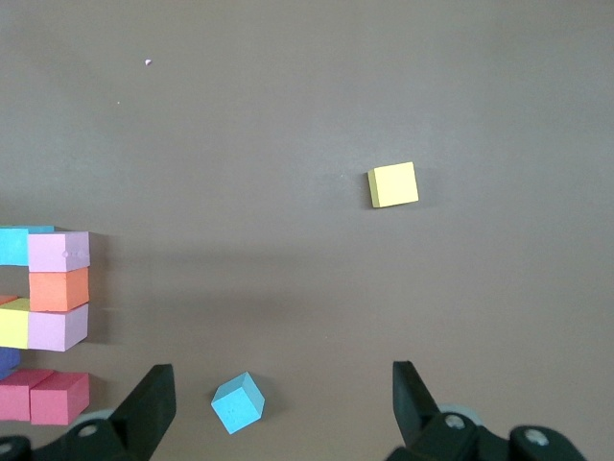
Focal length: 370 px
### Depth of the spot at x=271, y=51 from the viewer, in meters? Round it. Return JSON.
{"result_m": 0.60}

### please estimate depth for the spot at x=464, y=376
I need it in meters. Round it. Return JSON.
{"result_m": 0.64}

### Need depth of the spot at x=386, y=28 from the camera. I need it in meters. Round it. Return JSON.
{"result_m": 0.59}

### How far away from the viewer does the spot at x=203, y=396 sit, in meters? Round it. Return JSON.
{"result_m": 0.65}

### Under 0.34 meters from the camera, the spot at x=588, y=436? Return JSON.
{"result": false}

